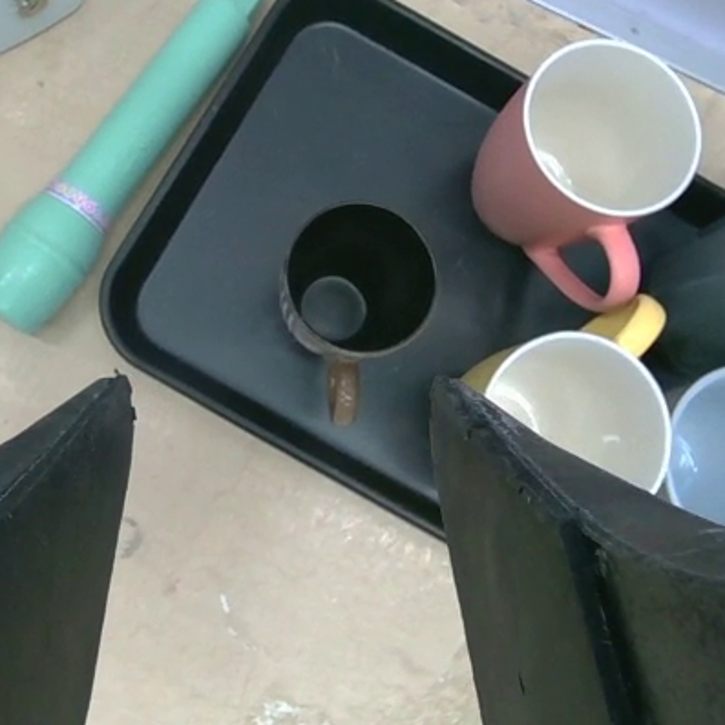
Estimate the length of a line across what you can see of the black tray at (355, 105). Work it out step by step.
Real size ≈ 23.9 cm
Edges: (258, 435), (493, 59)
Size in pixels = √((493 - 258)² + (435 - 59)²) = 443 px
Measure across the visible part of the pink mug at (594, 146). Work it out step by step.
Real size ≈ 11.4 cm
Edges: (536, 266), (642, 49)
Size in pixels = √((642 - 536)² + (266 - 49)²) = 242 px
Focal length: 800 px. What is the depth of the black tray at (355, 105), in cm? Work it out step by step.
Depth = focal length · real size / size in pixels = 800 · 23.9 / 443 = 43.2 cm
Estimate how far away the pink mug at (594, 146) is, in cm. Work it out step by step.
Depth = focal length · real size / size in pixels = 800 · 11.4 / 242 = 37.7 cm
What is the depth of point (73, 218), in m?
0.38
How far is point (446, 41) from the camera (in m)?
0.43
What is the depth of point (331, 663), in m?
0.39
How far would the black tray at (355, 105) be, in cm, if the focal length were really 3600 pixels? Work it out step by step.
Depth = focal length · real size / size in pixels = 3600 · 23.9 / 443 = 194.2 cm
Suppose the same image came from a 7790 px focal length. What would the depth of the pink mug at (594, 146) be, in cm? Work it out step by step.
Depth = focal length · real size / size in pixels = 7790 · 11.4 / 242 = 367.0 cm
